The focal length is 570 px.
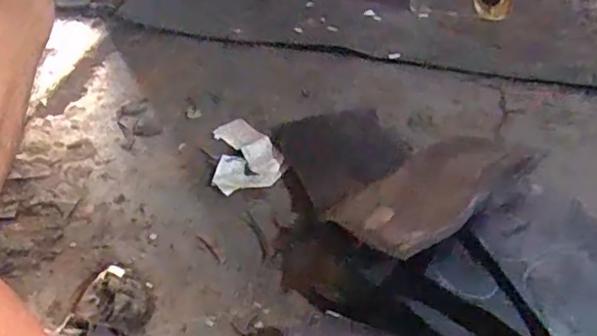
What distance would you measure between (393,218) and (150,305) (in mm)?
325

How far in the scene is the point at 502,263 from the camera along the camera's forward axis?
695mm

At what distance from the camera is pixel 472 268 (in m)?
0.676

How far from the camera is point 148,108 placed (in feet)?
3.519

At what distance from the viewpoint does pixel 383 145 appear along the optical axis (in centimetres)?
103.7

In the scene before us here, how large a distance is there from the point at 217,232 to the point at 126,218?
14.1cm

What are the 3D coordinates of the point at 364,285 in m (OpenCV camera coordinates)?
(0.080, 0.145, 0.720)

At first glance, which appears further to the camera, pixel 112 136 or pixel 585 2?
pixel 585 2

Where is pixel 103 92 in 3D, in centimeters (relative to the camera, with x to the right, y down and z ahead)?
(-38.5, -14.9, 110.0)

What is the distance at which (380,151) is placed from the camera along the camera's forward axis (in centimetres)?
103.2

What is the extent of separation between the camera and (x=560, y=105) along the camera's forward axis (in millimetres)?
1226

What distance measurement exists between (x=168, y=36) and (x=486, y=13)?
2.698 feet

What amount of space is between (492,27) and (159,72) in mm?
897

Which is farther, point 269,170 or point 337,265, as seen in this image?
point 269,170

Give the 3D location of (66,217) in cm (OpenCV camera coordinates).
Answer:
(-35.0, 7.4, 83.6)

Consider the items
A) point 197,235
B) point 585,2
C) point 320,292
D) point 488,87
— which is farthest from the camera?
point 585,2

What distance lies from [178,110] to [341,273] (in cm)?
50.0

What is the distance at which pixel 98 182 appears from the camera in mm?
904

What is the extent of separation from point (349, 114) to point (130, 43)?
0.599 meters

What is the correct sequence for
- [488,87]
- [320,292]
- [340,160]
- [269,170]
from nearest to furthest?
[320,292] → [269,170] → [340,160] → [488,87]

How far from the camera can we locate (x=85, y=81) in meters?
1.132

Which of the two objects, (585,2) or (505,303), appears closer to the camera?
(505,303)

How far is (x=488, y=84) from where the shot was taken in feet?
4.119
